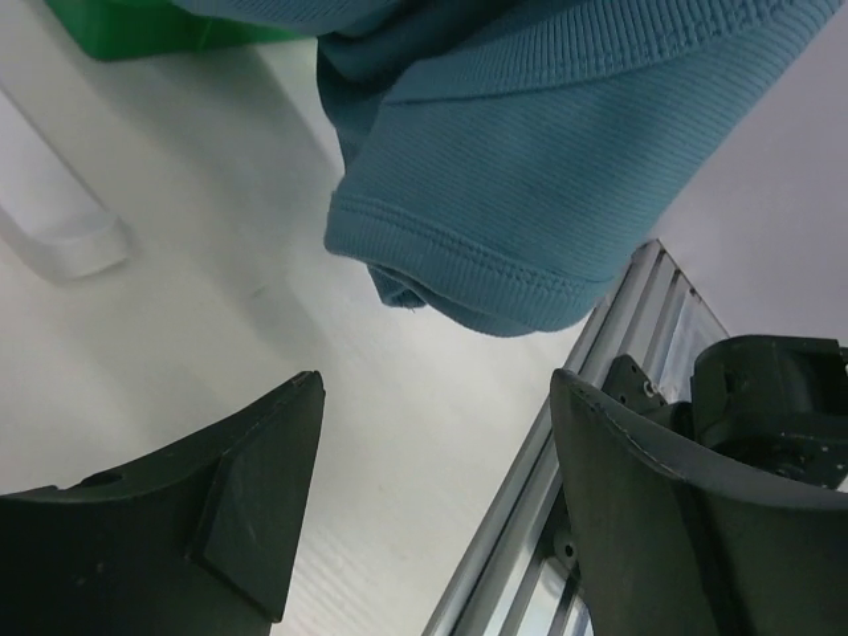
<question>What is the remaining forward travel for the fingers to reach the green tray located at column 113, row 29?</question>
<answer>~6.5 in.</answer>
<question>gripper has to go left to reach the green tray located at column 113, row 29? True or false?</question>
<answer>True.</answer>
